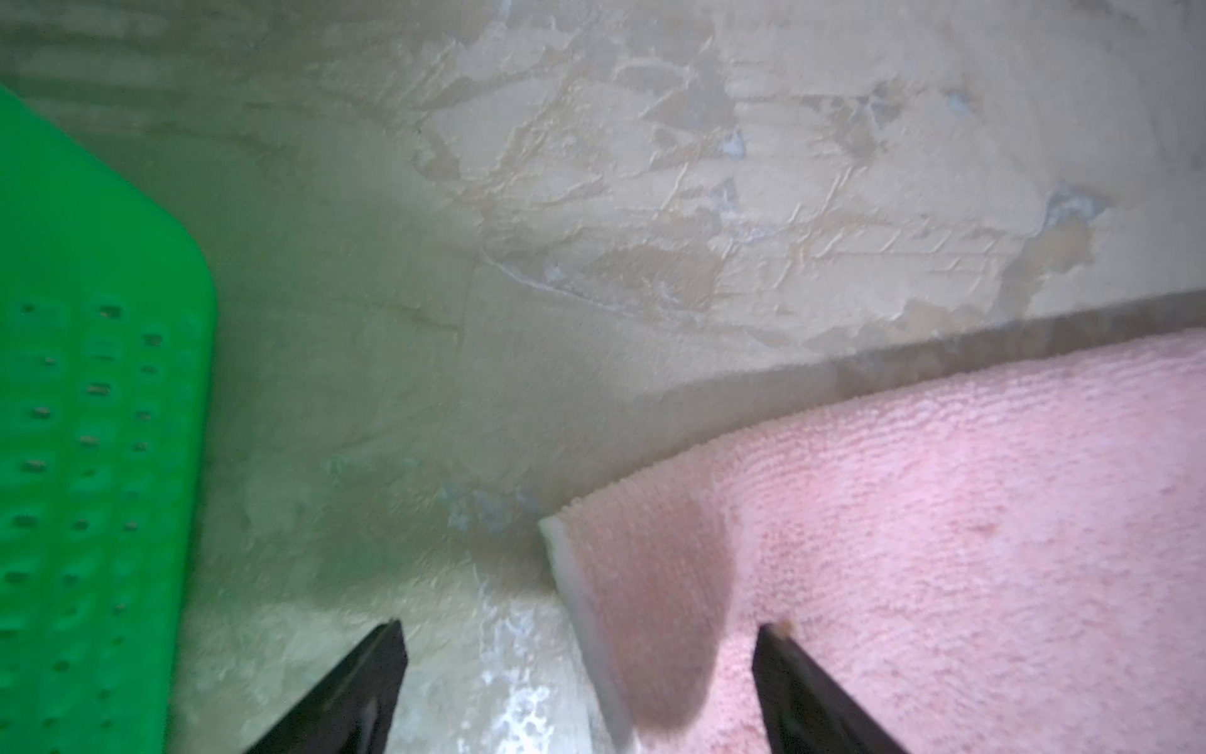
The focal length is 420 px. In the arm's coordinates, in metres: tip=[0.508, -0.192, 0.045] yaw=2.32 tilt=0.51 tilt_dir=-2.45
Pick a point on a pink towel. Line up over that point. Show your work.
Pink towel: pixel (965, 524)
Where the gripper would land: (572, 559)
Error right in the picture ≈ 0.109 m
Error up in the picture ≈ 0.009 m
Picture right, in the arm's axes = (cos(yaw), sin(yaw)) = (cos(2.32), sin(2.32)) = (-0.681, 0.732)
Picture up, in the arm's axes = (-sin(yaw), cos(yaw)) = (-0.732, -0.681)
Move = error right × picture right + error up × picture up = 0.109 × (-0.681, 0.732) + 0.009 × (-0.732, -0.681) = (-0.081, 0.074) m
Goal = tip + move = (0.508, -0.192) + (-0.081, 0.074) = (0.427, -0.118) m
Length of the move = √((-0.081)² + 0.074²) = 0.110 m
Lined up to begin with (within 0.02 m)? 0.110 ≥ 0.02, so no
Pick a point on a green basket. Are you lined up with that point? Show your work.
Green basket: pixel (107, 286)
Where the gripper would land: (572, 559)
Error right in the picture ≈ -0.089 m
Error up in the picture ≈ 0.063 m
Picture right, in the arm's axes = (cos(yaw), sin(yaw)) = (cos(2.32), sin(2.32)) = (-0.681, 0.732)
Picture up, in the arm's axes = (-sin(yaw), cos(yaw)) = (-0.732, -0.681)
Move = error right × picture right + error up × picture up = -0.089 × (-0.681, 0.732) + 0.063 × (-0.732, -0.681) = (0.014, -0.108) m
Goal = tip + move = (0.508, -0.192) + (0.014, -0.108) = (0.522, -0.300) m
Length of the move = √(0.014² + (-0.108)²) = 0.109 m
Lined up (within 0.02 m)? 0.109 ≥ 0.02, so no
